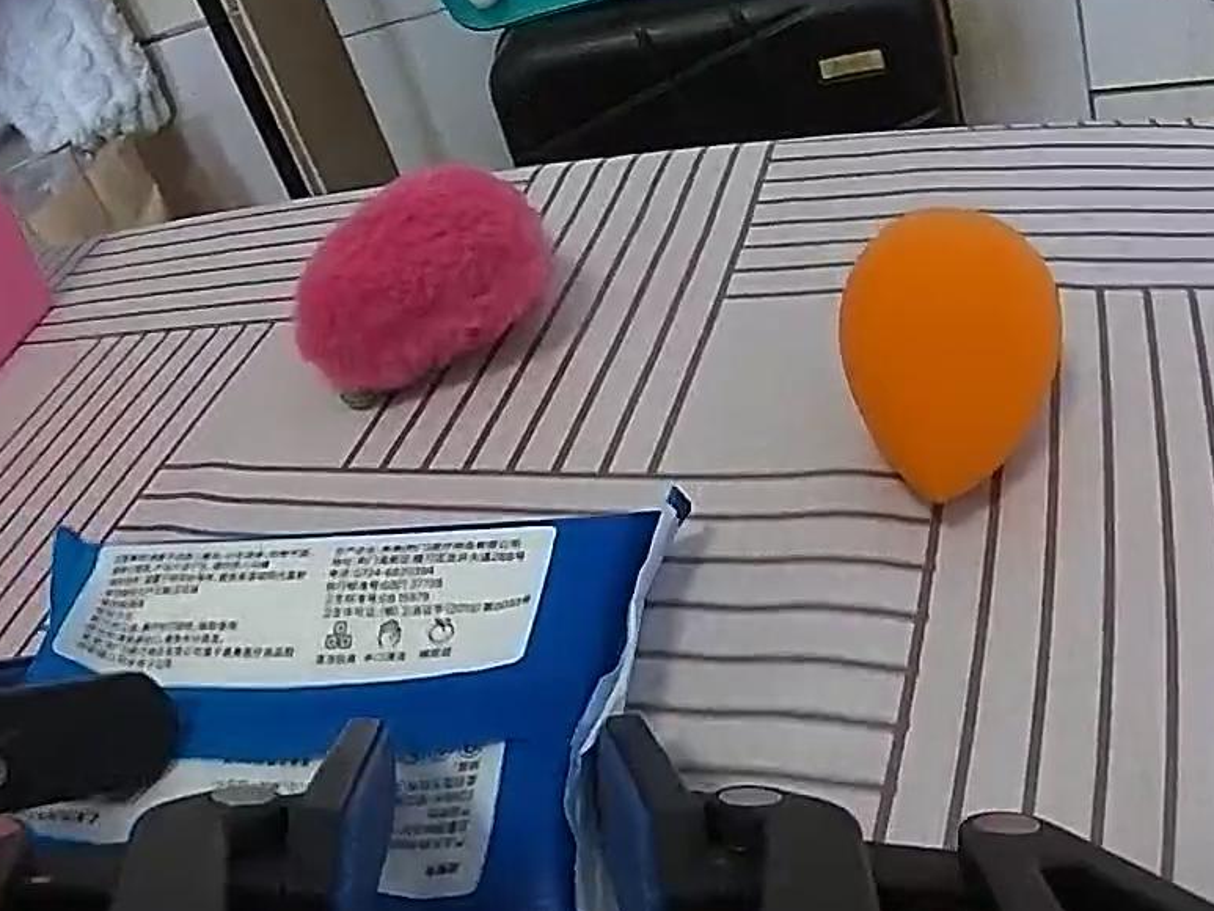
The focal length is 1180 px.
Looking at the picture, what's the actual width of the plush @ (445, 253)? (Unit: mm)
61
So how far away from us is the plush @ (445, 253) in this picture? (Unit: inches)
9.9
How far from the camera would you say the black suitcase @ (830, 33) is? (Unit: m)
0.774
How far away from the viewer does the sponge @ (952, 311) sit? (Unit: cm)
18.0
